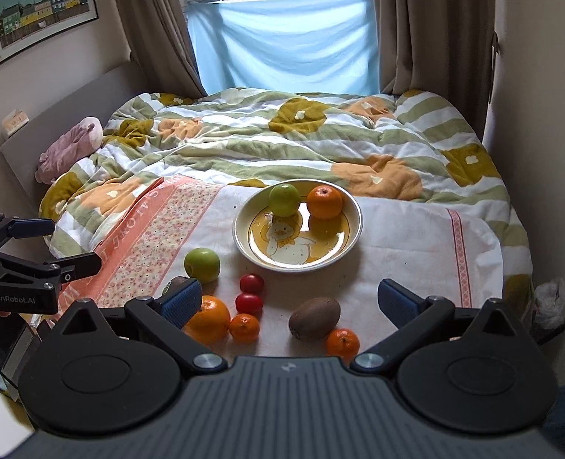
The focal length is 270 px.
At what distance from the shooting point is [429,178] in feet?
2.438

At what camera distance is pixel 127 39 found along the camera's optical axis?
1288 millimetres

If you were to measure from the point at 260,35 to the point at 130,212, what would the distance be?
1.397m

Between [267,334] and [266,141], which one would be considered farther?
[266,141]

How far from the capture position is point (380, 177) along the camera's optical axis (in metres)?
0.793

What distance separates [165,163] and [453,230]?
1069 millimetres

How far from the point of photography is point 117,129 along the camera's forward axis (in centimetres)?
119.7

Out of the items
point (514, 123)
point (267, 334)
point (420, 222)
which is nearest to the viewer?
point (267, 334)

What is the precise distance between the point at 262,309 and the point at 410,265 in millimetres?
221

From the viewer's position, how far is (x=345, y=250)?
37.1 cm

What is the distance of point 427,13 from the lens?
793 mm

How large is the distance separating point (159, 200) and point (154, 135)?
0.771m

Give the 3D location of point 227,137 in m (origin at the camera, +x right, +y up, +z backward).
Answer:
(-0.231, 0.379, -1.089)

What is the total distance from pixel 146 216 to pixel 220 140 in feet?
2.048

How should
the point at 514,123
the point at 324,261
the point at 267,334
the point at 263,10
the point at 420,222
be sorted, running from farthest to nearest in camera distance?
the point at 263,10 > the point at 514,123 > the point at 420,222 > the point at 324,261 > the point at 267,334

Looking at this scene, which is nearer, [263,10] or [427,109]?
[427,109]

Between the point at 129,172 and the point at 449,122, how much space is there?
134.8 cm

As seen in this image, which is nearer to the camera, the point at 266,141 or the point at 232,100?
the point at 266,141

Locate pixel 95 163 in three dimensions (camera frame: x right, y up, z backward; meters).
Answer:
(-0.845, 0.286, -1.010)

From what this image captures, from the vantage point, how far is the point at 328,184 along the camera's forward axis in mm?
470

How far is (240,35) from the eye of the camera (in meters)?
1.362

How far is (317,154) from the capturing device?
36.38 inches

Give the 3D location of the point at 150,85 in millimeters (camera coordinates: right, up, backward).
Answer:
(-900, 966, -1528)
